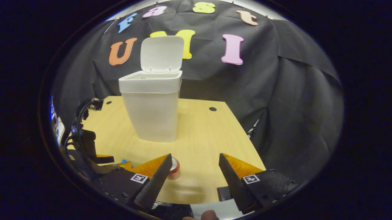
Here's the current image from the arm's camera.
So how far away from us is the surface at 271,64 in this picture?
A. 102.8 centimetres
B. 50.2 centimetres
B.

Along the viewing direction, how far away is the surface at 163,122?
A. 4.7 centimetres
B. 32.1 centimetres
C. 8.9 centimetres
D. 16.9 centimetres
B.

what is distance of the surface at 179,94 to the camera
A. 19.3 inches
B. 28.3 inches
B.

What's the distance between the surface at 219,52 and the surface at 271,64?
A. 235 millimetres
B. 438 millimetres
B.

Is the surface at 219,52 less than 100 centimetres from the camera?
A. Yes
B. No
A.

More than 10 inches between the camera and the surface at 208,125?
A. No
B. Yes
B.

